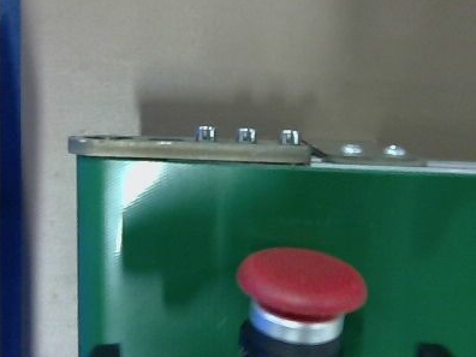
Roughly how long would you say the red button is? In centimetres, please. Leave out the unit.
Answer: 4.6
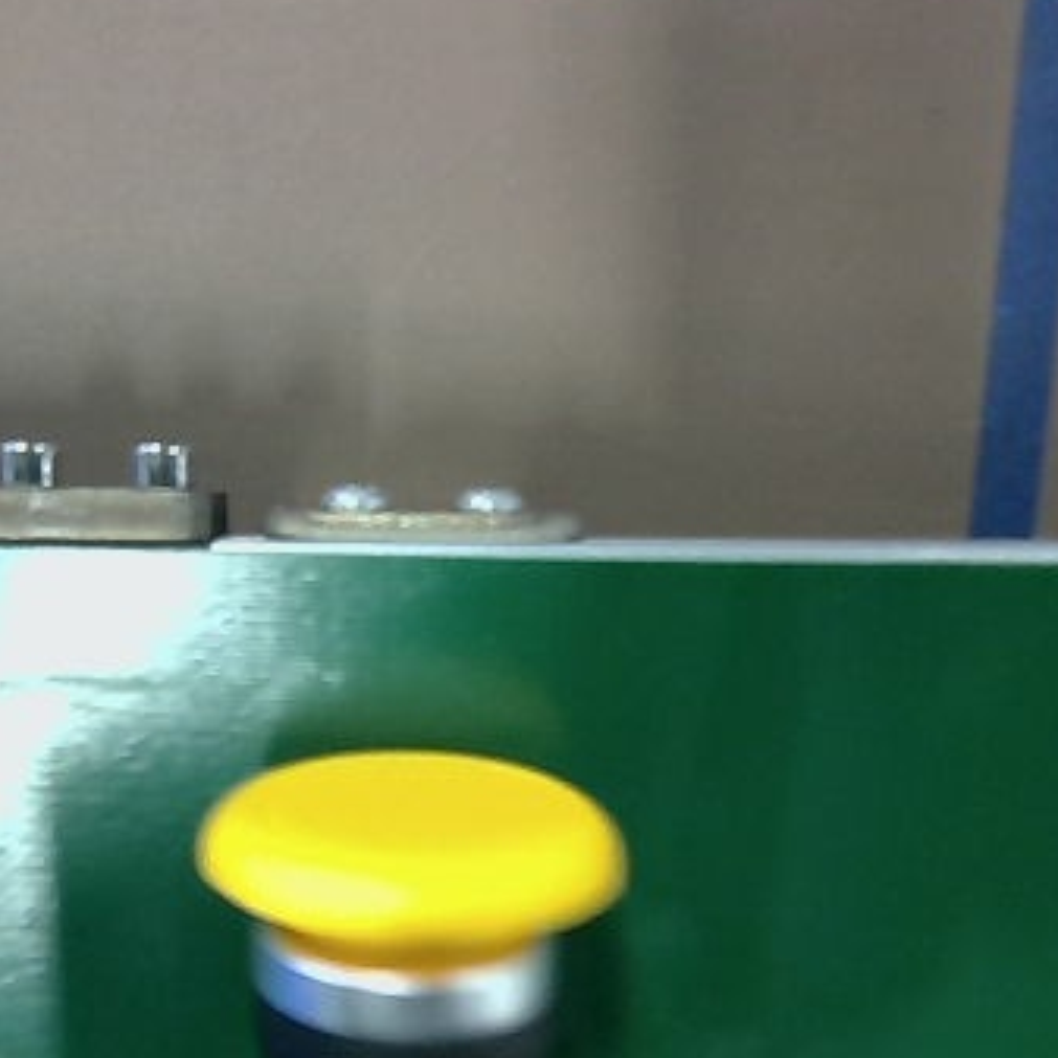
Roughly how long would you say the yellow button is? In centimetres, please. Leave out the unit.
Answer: 4.5
